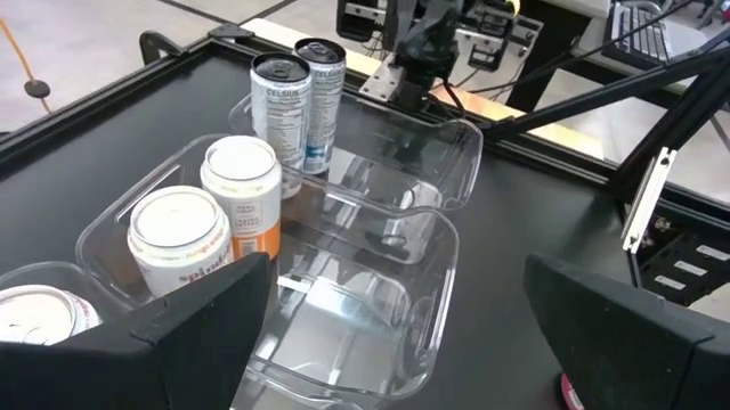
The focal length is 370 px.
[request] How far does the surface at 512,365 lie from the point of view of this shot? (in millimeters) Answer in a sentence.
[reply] The surface at 512,365 sits 362 mm from the camera.
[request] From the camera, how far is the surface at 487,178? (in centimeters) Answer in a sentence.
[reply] The camera sees the surface at 487,178 at a depth of 56.6 cm.
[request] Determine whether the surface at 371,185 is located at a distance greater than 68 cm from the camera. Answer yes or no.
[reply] No.
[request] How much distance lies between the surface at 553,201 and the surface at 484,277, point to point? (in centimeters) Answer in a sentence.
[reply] The surface at 553,201 and the surface at 484,277 are 21.5 cm apart.
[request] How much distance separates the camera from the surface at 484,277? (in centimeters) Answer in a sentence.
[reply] The surface at 484,277 appears at a camera distance of 43.1 cm.
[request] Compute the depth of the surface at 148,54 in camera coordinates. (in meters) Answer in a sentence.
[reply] Looking through the camera, the surface at 148,54 is about 0.615 m away.
